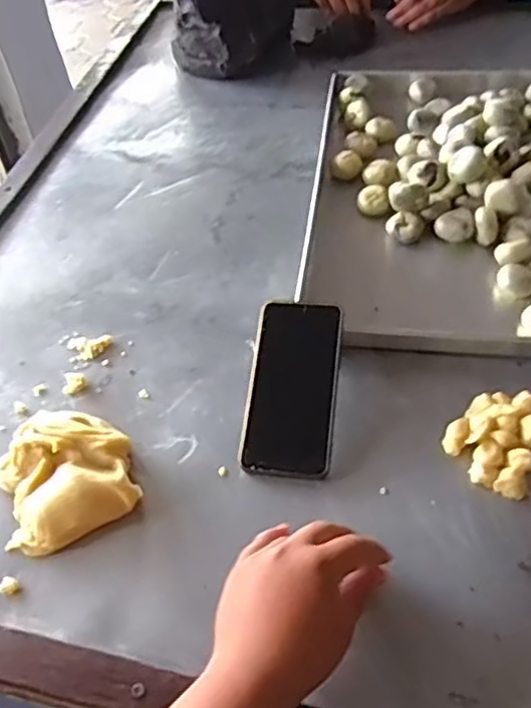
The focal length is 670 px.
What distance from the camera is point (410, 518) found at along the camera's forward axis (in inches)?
20.92

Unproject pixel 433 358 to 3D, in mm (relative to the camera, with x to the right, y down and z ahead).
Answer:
(158, 4, 636)

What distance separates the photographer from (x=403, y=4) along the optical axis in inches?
41.82

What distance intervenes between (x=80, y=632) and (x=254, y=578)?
150mm

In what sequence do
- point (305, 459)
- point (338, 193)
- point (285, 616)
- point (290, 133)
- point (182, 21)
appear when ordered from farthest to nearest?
point (182, 21), point (290, 133), point (338, 193), point (305, 459), point (285, 616)

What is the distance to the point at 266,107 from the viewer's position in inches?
37.76

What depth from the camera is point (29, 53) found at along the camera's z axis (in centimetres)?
182.8

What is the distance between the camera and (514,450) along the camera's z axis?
546 millimetres

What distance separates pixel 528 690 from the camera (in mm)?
443

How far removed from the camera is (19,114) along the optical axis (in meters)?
1.820

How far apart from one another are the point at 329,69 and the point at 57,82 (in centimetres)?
116.0

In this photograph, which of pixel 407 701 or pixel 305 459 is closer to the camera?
pixel 407 701

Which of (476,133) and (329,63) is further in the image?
(329,63)

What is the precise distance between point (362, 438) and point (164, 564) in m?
0.196

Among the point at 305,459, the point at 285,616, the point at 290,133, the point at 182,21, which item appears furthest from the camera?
the point at 182,21

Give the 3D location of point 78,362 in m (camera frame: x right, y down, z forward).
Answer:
(-0.188, 0.009, 0.667)

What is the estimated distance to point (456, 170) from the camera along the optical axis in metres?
0.751

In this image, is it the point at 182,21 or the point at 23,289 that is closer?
the point at 23,289

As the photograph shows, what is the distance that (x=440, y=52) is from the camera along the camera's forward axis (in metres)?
1.093

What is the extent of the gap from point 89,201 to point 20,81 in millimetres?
1223

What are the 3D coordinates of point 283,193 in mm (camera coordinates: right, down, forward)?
(22, -197, 825)

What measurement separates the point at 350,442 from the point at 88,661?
267 mm

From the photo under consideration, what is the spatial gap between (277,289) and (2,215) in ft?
1.253
